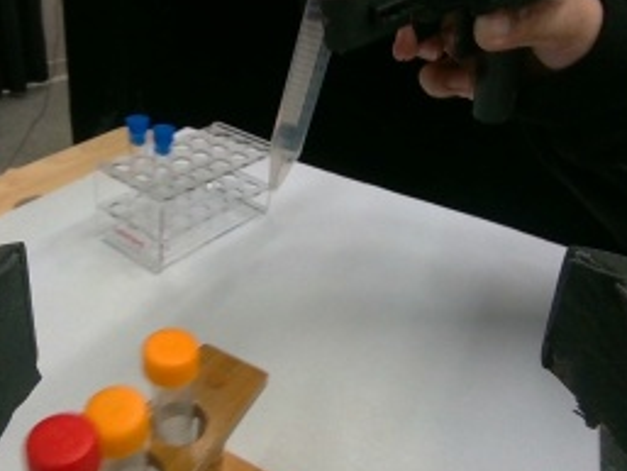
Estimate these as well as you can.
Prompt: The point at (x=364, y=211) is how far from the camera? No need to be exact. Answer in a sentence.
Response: The camera is 581 mm from the point at (x=364, y=211).

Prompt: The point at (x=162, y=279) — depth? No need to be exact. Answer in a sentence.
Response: It's about 420 mm away.

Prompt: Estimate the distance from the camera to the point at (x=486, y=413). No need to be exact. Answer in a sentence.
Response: Its depth is about 365 mm.

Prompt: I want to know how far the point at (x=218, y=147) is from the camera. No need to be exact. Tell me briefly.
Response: Maybe 483 mm.

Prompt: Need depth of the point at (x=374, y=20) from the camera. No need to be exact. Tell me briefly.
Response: Depth: 233 mm.

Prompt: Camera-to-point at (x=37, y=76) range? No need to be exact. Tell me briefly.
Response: Approximately 2462 mm.

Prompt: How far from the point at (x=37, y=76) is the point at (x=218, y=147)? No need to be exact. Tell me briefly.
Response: Close to 2453 mm.

